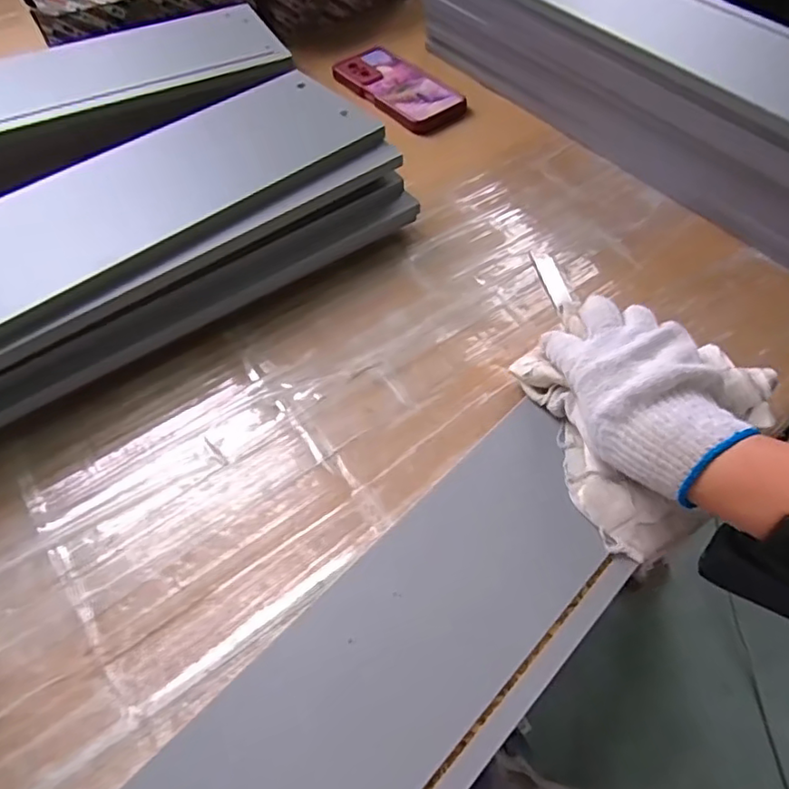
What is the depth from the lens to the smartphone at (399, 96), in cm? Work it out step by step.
Edges: (350, 57), (452, 122)
Physical span across the line of sight: about 14.4 cm
Span in pixels = sqrt((452 - 350)^2 + (122 - 57)^2) = 121 px
Focal length: about 590 px
Distance from the camera = focal length * physical span / span in pixels = 590 * 14.4 / 121 = 70.2 cm
